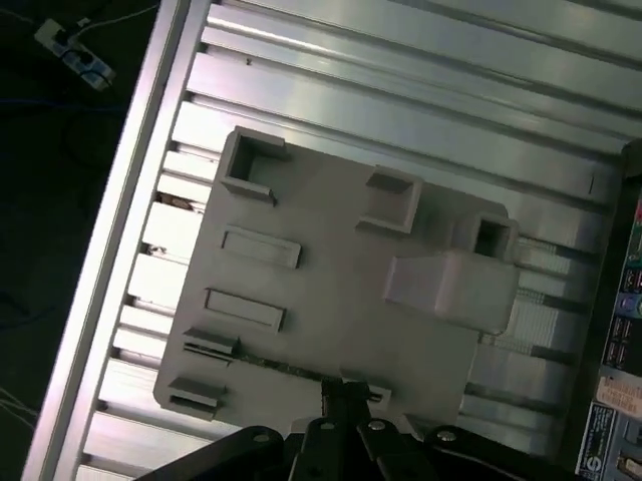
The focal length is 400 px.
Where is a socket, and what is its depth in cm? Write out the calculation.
Position in the image: (81, 62)
Edge pixels: (41, 27), (106, 82)
Size in the image = sqrt((106 - 41)^2 + (82 - 27)^2) = 85 px
Physical size ≈ 22.3 cm
Distance = focal length * physical size / size in the image = 400 * 22.3 / 85 = 104.9 cm
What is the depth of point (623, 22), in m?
0.309
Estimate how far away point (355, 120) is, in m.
0.302
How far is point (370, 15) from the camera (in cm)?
30.6
